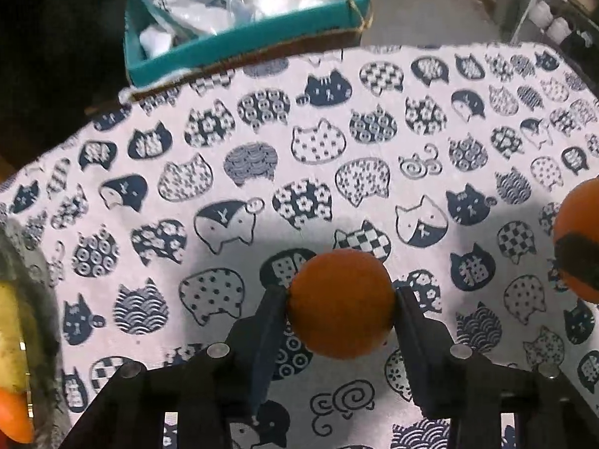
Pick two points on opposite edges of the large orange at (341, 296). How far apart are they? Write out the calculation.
True span ≈ 4.4 cm
Endpoints: (341, 249), (341, 359)
Apparent span = 359 - 249 = 110 px
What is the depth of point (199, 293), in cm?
17.2
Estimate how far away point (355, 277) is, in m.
0.11
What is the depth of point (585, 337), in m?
0.17
